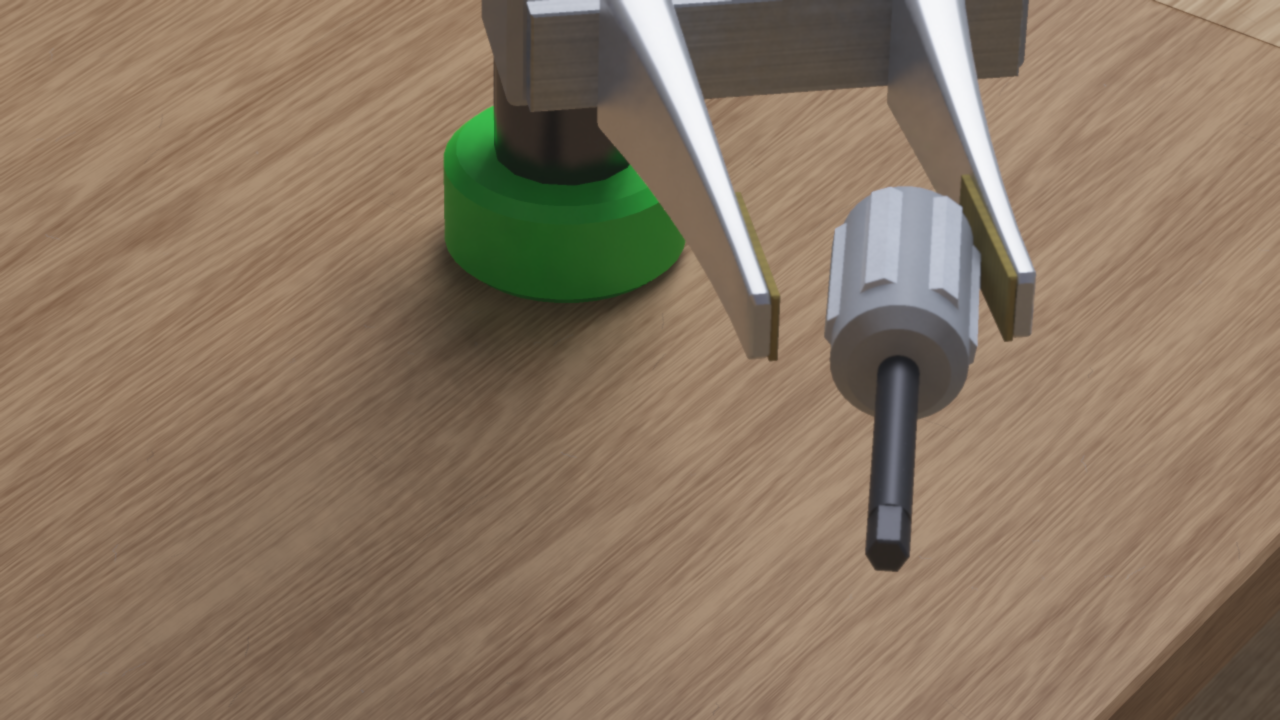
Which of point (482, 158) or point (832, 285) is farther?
point (482, 158)

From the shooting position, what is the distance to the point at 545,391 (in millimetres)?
1326

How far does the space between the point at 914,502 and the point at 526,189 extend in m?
0.163

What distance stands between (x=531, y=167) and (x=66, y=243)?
0.496ft

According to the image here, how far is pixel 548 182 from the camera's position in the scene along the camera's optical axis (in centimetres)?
135.5

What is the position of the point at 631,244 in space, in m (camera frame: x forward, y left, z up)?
(1.356, 0.003, 0.035)

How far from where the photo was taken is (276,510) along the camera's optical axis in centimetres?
127.5

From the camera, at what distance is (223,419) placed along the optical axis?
4.303 ft

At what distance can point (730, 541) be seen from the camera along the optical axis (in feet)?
4.150

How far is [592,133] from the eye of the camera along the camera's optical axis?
134.7 cm

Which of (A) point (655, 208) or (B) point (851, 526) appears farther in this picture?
(A) point (655, 208)

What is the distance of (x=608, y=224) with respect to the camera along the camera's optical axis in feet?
4.420

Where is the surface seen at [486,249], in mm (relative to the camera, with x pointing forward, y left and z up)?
(1359, 47, 34)

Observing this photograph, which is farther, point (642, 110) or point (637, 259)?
point (637, 259)

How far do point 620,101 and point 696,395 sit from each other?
0.472 metres

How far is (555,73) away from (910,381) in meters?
0.131

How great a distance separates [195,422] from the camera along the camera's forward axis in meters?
1.310
